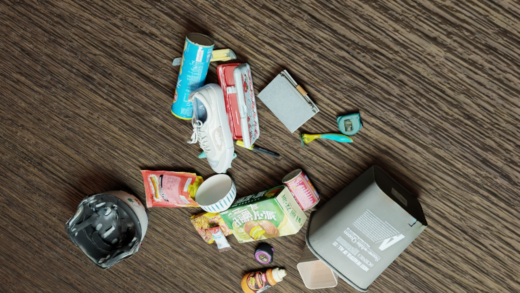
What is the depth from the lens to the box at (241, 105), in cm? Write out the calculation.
Opposite edges: (233, 63), (246, 148)
Physical size across the line of sight ≈ 21.4 cm
Apparent size = √((246 − 233)² + (148 − 63)²) = 86 px
Focal length ≈ 370 px
Depth = focal length × physical size / apparent size = 370 × 21.4 / 86 = 92.1 cm
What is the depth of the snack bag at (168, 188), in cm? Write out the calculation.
Opposite edges: (143, 181), (203, 181)
Physical size across the line of sight ≈ 18.0 cm
Apparent size = 203 − 143 = 60 px
Depth = focal length × physical size / apparent size = 370 × 18.0 / 60 = 111.0 cm
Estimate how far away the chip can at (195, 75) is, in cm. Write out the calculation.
Opposite edges: (199, 33), (177, 117)
Physical size across the line of sight ≈ 21.9 cm
Apparent size = √((199 − 177)² + (117 − 33)²) = 87 px
Depth = focal length × physical size / apparent size = 370 × 21.9 / 87 = 93.1 cm
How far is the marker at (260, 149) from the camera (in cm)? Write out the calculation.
Opposite edges: (235, 141), (279, 157)
Physical size across the line of sight ≈ 12.5 cm
Apparent size = √((279 − 235)² + (157 − 141)²) = 47 px
Depth = focal length × physical size / apparent size = 370 × 12.5 / 47 = 98.4 cm
